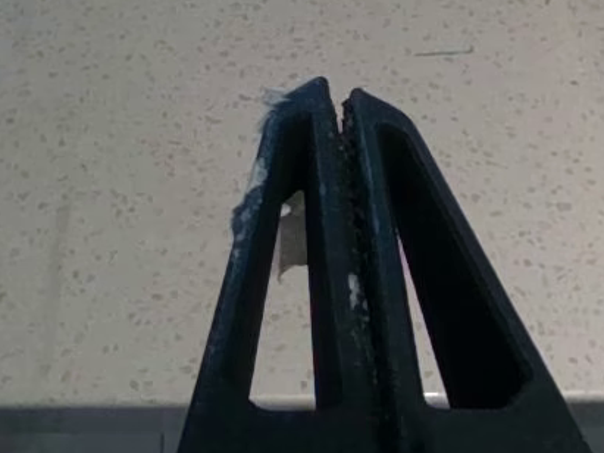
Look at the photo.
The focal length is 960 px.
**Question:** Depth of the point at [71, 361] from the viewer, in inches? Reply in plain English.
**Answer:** The range from the camera to the point at [71, 361] is 13.6 inches.

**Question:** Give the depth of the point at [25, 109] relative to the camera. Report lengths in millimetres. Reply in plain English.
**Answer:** The z-distance from the camera to the point at [25, 109] is 393 millimetres.

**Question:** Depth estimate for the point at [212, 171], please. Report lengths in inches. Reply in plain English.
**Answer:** The point at [212, 171] appears at a camera distance of 15.1 inches.

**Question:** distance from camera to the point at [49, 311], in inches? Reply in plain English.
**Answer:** The point at [49, 311] is at a depth of 14.0 inches.

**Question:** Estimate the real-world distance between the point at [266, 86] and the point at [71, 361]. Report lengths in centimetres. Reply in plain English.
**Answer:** The point at [71, 361] lies at a distance from the point at [266, 86] of about 13.9 centimetres.

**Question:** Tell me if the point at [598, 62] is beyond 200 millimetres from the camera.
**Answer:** Yes.

